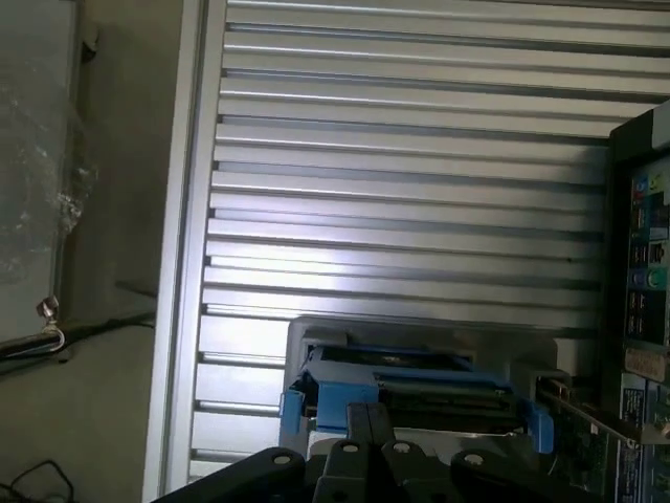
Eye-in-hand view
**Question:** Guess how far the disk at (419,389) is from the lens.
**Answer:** 187 mm

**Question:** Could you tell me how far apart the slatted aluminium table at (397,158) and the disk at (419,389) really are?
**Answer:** 209 mm

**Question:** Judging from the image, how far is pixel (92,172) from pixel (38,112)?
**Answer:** 186 mm

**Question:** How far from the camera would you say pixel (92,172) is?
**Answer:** 1133 mm

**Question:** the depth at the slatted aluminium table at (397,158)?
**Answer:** 341 mm

